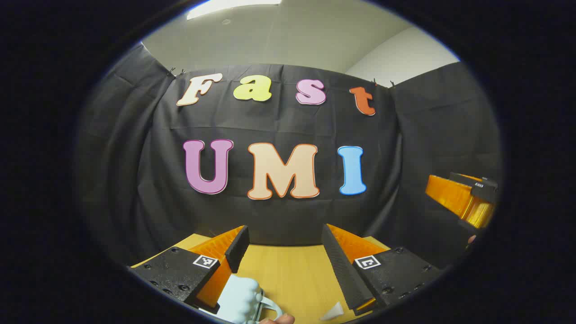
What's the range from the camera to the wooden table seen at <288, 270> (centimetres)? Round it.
42

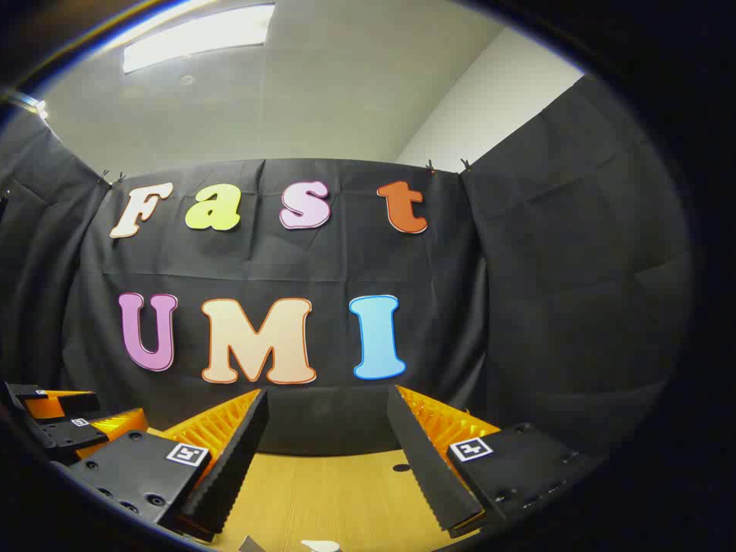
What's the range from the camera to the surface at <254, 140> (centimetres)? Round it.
182

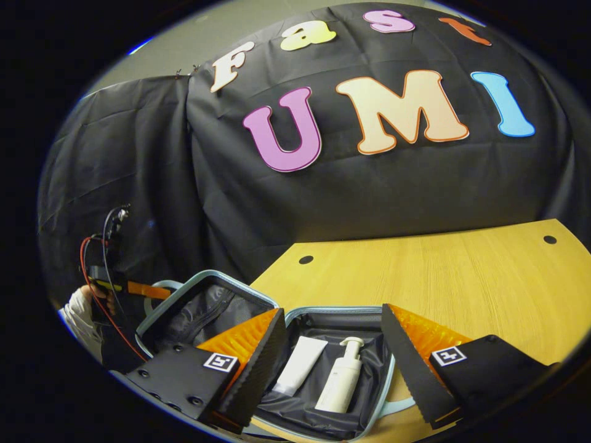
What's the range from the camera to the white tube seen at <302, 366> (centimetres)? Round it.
26

